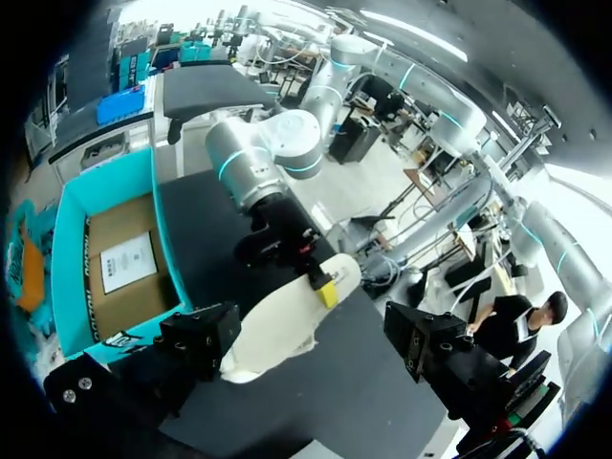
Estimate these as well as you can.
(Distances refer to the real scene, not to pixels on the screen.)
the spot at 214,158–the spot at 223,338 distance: 32.0 cm.
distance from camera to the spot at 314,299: 28.2 cm.
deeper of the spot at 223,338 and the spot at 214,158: The spot at 214,158.
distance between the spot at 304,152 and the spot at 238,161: 12.3 cm.
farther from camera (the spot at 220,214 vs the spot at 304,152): The spot at 220,214.
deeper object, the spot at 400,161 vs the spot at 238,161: The spot at 400,161.
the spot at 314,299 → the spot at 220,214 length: 36.9 cm.
